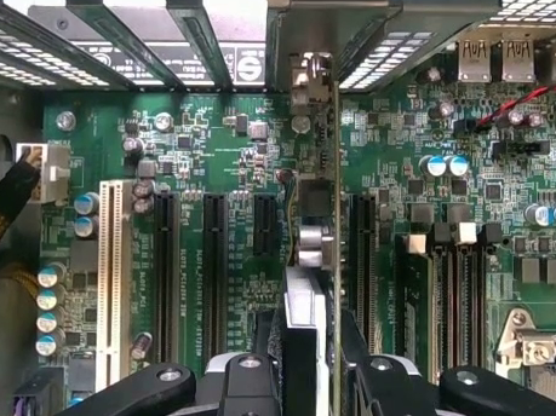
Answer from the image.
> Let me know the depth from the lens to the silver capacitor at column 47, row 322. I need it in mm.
Roughly 192 mm.
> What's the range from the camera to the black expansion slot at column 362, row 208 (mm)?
I'd estimate 197 mm.
